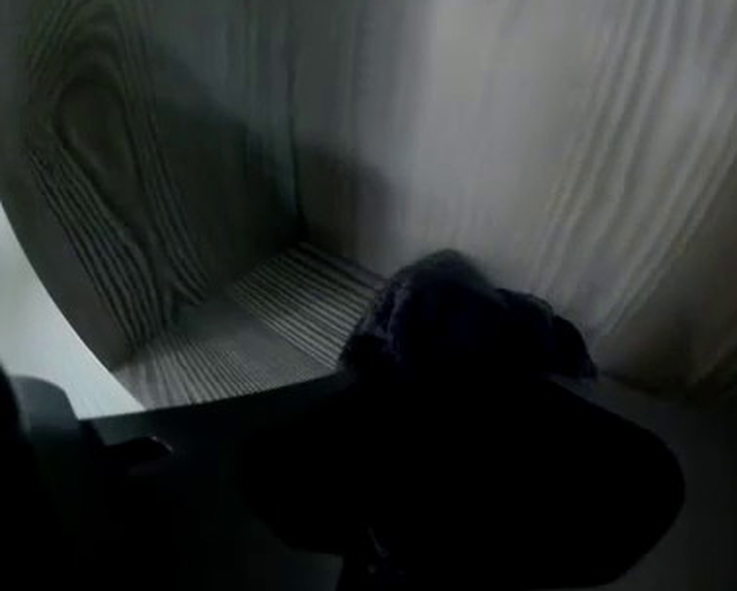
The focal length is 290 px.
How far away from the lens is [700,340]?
0.076m

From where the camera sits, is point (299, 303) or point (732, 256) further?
point (299, 303)

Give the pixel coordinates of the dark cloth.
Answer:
(465, 316)

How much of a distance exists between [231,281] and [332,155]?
0.097m

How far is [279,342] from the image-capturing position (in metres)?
0.149

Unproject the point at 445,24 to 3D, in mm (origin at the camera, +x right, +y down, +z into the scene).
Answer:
(20, -93, 72)

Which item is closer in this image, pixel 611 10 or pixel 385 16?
pixel 611 10

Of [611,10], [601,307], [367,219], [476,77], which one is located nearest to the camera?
[611,10]

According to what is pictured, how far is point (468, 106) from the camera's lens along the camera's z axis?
8.7 cm

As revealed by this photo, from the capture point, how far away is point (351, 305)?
0.165 m

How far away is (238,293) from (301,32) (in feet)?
0.463

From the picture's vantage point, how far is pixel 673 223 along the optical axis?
2.43 inches

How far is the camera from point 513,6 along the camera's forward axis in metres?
0.055

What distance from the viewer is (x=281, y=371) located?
0.465ft

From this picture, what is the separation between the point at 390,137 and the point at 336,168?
0.043m

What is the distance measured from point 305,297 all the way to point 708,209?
187 mm

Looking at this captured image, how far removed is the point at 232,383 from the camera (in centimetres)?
13.7

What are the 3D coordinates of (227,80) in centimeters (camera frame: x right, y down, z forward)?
(-7.2, -9.1, 11.4)
